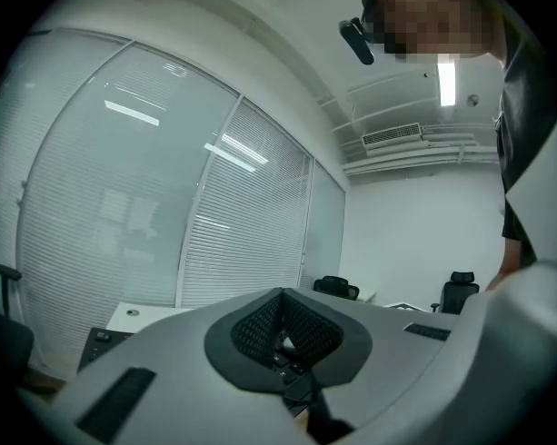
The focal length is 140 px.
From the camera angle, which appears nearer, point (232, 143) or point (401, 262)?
point (232, 143)

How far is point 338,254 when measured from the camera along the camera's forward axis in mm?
1929

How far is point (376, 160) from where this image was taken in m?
1.731

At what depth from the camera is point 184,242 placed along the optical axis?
64.9cm

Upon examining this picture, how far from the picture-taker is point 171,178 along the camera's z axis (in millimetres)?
612

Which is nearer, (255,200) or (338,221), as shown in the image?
(255,200)

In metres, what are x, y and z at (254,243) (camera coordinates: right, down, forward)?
(-0.172, 0.155, 0.981)

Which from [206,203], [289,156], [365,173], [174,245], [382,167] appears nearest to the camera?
[174,245]

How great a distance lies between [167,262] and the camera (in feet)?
1.955

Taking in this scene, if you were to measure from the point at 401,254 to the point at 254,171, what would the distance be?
2.163m

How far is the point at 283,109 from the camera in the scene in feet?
3.896

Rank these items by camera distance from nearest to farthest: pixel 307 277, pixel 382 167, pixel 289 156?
pixel 289 156 < pixel 307 277 < pixel 382 167

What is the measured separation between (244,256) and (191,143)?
0.807 m

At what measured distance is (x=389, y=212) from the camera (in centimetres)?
177.0

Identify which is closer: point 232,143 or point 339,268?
point 232,143

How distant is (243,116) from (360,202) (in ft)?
6.752

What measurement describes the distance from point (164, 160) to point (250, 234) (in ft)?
2.307

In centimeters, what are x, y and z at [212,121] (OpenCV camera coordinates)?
(-44.5, -67.9, 74.5)

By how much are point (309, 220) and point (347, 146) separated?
175.0 centimetres

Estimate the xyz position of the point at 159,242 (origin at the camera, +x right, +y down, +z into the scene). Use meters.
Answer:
(-0.610, 0.105, 0.573)

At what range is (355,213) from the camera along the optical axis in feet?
6.708

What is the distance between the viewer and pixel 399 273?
1.479 m

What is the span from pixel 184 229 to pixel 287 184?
0.898 meters
